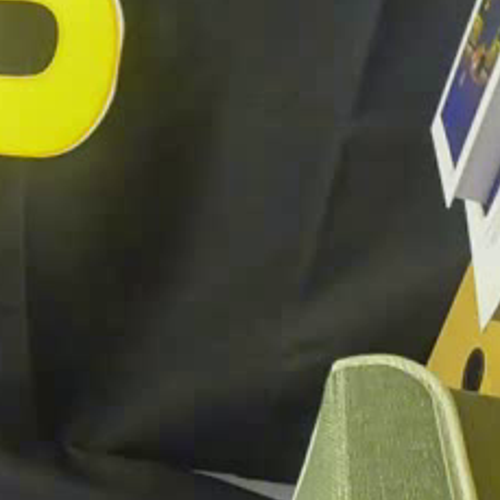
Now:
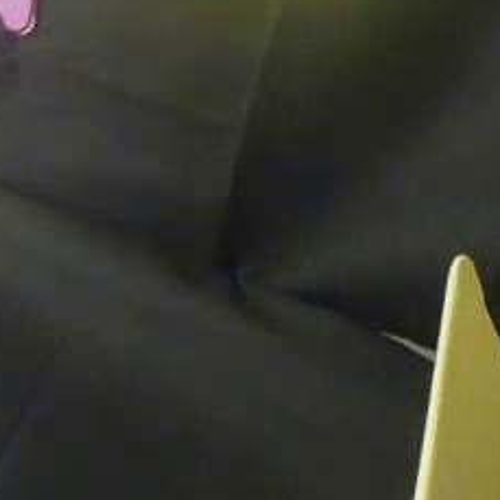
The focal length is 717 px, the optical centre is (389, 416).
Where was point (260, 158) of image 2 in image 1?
[47, 326]
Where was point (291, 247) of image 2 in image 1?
[97, 402]
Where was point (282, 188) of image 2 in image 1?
[73, 350]
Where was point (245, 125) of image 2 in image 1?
[27, 298]
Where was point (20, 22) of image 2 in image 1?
out of view
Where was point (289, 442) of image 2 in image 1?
out of view
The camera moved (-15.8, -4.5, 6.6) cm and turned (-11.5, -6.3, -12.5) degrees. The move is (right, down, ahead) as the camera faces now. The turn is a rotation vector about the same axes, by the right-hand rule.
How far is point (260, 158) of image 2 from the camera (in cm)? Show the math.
Same point in image 1: (47, 326)
Lens distortion: too large to triangulate
Depth ~ 86.6 cm
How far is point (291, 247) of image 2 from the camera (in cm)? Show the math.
Same point in image 1: (97, 402)
Lens distortion: too large to triangulate
Depth ~ 98.9 cm
